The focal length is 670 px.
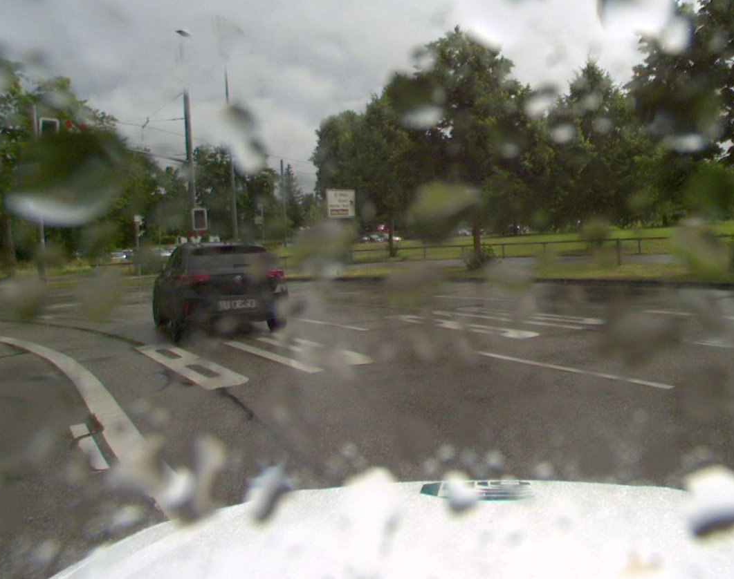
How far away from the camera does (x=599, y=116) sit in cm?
2728

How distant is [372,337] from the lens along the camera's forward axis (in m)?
10.2

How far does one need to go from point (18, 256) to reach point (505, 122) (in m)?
45.1

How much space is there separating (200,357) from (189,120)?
23034mm

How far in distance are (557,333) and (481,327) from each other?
3.97 feet

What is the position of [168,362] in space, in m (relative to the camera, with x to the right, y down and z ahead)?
(-2.71, 0.98, 10.23)

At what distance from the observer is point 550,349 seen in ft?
26.5

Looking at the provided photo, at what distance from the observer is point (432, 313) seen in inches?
492

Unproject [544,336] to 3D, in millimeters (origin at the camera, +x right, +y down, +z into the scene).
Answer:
(2567, 649, 9310)

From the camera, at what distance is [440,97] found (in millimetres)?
23046

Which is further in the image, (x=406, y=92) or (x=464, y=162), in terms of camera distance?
(x=464, y=162)

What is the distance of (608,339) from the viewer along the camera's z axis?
8.65 metres

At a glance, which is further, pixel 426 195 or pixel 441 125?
pixel 426 195

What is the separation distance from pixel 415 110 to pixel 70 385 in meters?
17.0

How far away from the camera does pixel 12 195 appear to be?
41657 millimetres

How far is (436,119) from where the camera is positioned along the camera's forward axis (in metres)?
24.4

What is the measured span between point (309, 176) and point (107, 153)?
34.9 m

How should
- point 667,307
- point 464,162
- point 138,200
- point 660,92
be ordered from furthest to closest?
point 138,200, point 464,162, point 660,92, point 667,307

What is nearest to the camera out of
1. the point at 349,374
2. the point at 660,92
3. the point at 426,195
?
the point at 349,374

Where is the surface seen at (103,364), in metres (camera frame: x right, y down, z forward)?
(-3.37, 0.93, 9.65)

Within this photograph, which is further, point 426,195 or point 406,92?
point 426,195

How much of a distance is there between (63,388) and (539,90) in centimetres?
2015

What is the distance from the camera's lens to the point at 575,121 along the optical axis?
2304 cm
